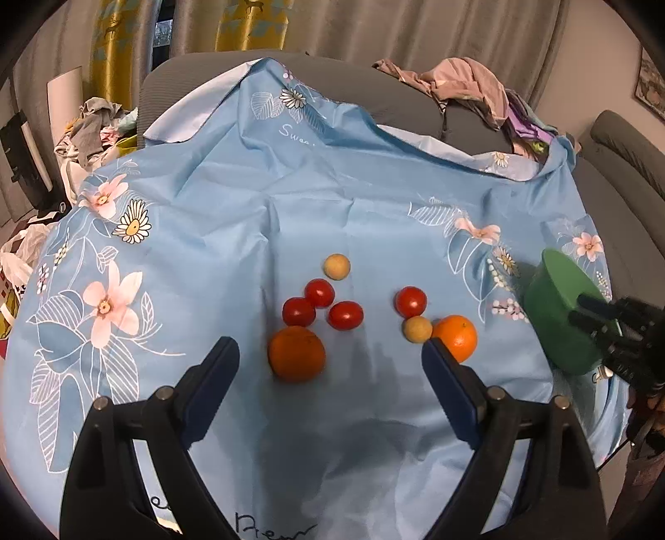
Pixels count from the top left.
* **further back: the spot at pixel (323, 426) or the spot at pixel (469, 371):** The spot at pixel (323, 426)
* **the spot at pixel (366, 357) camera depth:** 20.7 cm
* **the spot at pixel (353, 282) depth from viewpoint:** 26.1 cm
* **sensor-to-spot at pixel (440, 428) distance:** 16.2 cm
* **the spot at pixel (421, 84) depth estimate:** 52.8 cm
